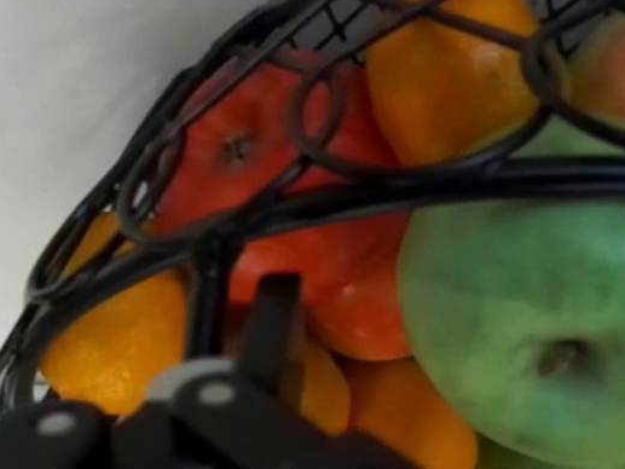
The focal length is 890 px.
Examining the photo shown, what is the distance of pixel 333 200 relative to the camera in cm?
15.9

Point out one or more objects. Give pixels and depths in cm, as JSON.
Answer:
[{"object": "light-green apple", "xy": [579, 325], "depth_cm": 15.3}]

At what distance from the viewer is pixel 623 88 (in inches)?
8.21

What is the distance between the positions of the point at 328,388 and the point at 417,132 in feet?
0.34

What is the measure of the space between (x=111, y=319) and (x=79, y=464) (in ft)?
0.42

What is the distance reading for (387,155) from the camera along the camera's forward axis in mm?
217

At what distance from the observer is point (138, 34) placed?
281 mm

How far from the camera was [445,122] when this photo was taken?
0.20 m

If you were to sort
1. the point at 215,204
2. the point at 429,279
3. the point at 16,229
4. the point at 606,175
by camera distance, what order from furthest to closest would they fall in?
the point at 16,229
the point at 215,204
the point at 429,279
the point at 606,175

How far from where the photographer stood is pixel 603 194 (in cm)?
14.8

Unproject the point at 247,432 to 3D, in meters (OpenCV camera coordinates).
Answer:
(-0.008, 0.024, 0.108)

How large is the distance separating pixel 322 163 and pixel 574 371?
0.06 metres

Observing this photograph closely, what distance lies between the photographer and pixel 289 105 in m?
0.18

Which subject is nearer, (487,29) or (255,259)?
(487,29)

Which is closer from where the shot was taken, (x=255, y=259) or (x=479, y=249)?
(x=479, y=249)

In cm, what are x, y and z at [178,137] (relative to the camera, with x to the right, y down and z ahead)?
(-3.1, -2.3, 21.1)

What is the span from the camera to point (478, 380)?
166 mm
